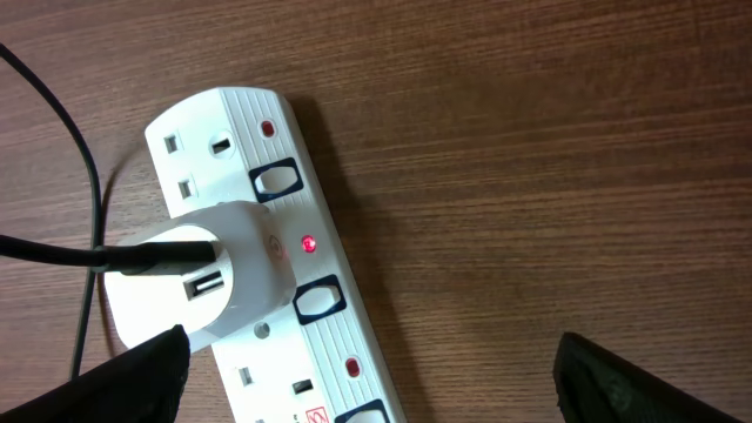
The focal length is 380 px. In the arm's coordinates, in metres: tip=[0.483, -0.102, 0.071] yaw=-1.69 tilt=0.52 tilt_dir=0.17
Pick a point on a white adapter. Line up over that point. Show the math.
White adapter: pixel (215, 299)
Going straight down, the gripper lands at: (401, 298)
Error right in the image ≈ -0.057 m
Error up in the image ≈ 0.007 m
Image right, in the arm's axes = (cos(yaw), sin(yaw)) = (cos(-1.69), sin(-1.69)) = (-0.119, -0.993)
Image up, in the arm's axes = (-sin(yaw), cos(yaw)) = (0.993, -0.119)
Move = error right × image right + error up × image up = -0.057 × (-0.119, -0.993) + 0.007 × (0.993, -0.119) = (0.014, 0.056) m
Target = tip + move = (0.483, -0.102) + (0.014, 0.056) = (0.497, -0.046) m
Length of the move = √(0.014² + 0.056²) = 0.058 m
Already lined up (within 0.02 m)? 0.058 ≥ 0.02, so no
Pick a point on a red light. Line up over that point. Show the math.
Red light: pixel (309, 241)
Going straight down, the gripper lands at: (401, 298)
Error right in the image ≈ -0.038 m
Error up in the image ≈ 0.027 m
Image right, in the arm's axes = (cos(yaw), sin(yaw)) = (cos(-1.69), sin(-1.69)) = (-0.119, -0.993)
Image up, in the arm's axes = (-sin(yaw), cos(yaw)) = (0.993, -0.119)
Move = error right × image right + error up × image up = -0.038 × (-0.119, -0.993) + 0.027 × (0.993, -0.119) = (0.031, 0.035) m
Target = tip + move = (0.483, -0.102) + (0.031, 0.035) = (0.514, -0.067) m
Length of the move = √(0.031² + 0.035²) = 0.047 m
Already lined up (within 0.02 m)? 0.047 ≥ 0.02, so no
